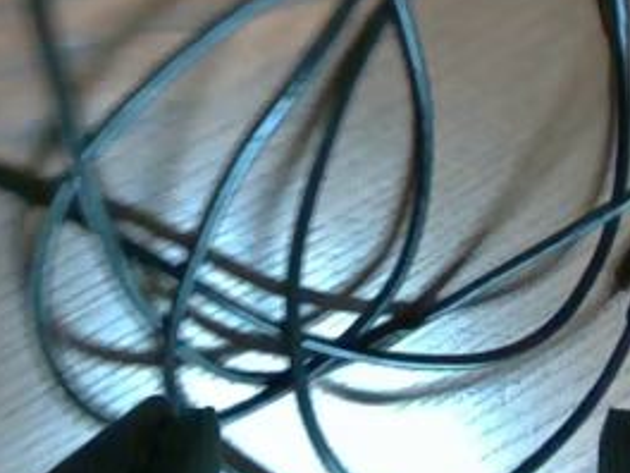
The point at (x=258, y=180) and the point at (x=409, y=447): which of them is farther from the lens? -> the point at (x=409, y=447)
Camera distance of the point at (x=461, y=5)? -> 21.3 cm
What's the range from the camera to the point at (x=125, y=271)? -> 20.8 cm
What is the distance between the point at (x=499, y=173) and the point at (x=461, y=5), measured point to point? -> 5.2 cm
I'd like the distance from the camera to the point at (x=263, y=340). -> 22.8 cm
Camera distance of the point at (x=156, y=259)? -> 21.2 cm
